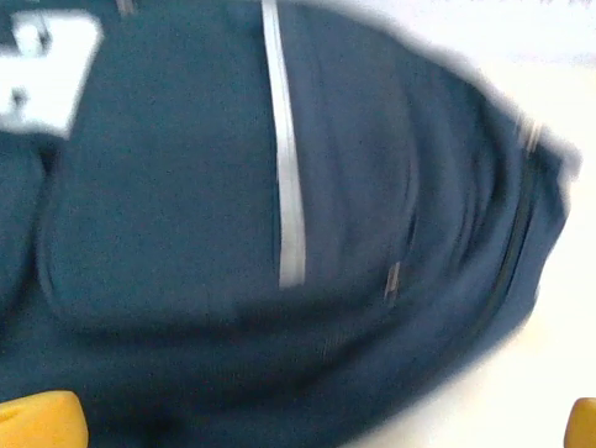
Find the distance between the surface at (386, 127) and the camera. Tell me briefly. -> Its depth is about 217 mm.
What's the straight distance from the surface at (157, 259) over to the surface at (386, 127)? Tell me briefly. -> Somewhere around 113 mm.
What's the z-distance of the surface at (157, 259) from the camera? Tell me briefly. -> Estimated at 187 mm.
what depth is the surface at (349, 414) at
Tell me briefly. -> It's 181 mm away.
